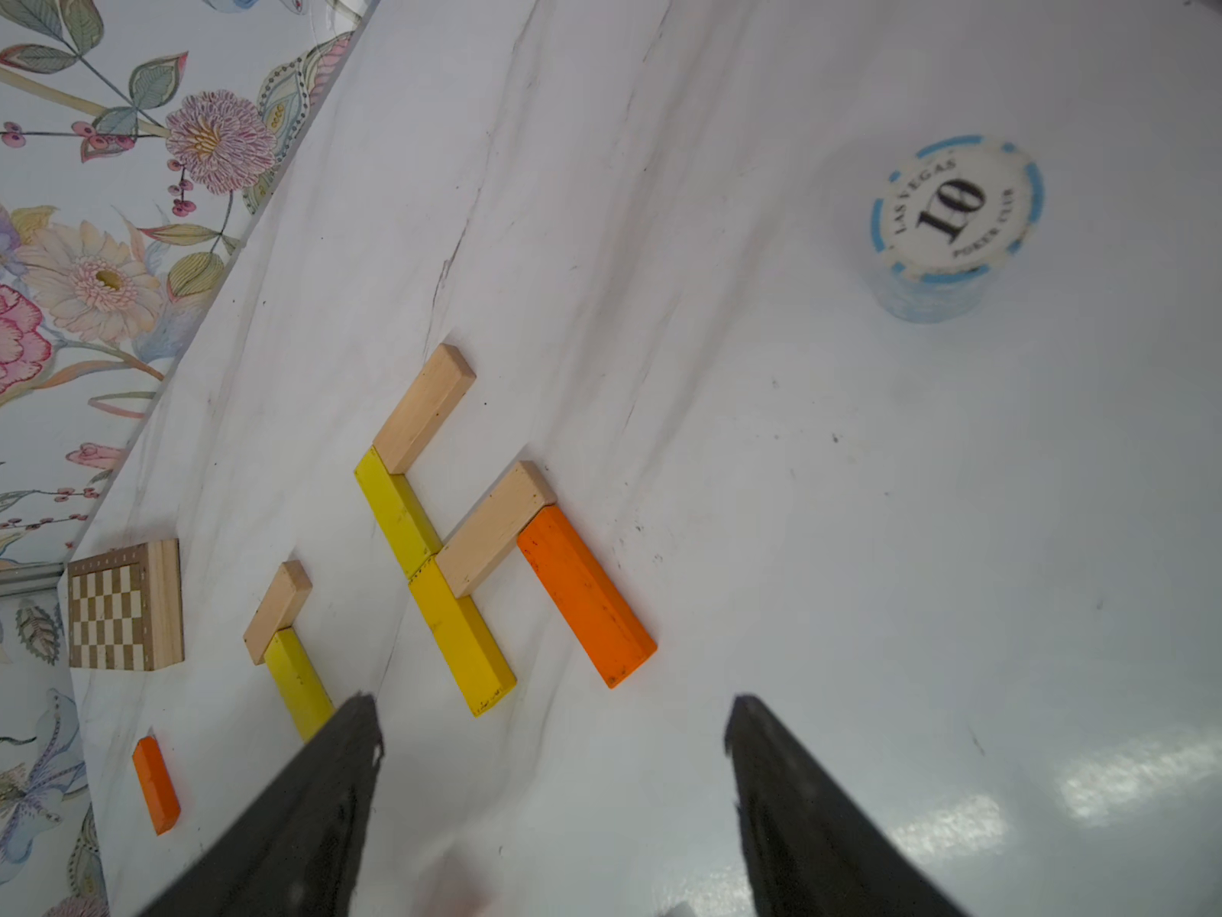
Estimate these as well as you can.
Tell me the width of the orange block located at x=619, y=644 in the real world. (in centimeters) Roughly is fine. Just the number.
3
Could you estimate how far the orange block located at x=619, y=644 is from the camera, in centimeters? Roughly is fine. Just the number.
26
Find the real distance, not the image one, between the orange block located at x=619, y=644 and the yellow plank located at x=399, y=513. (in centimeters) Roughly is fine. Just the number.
17
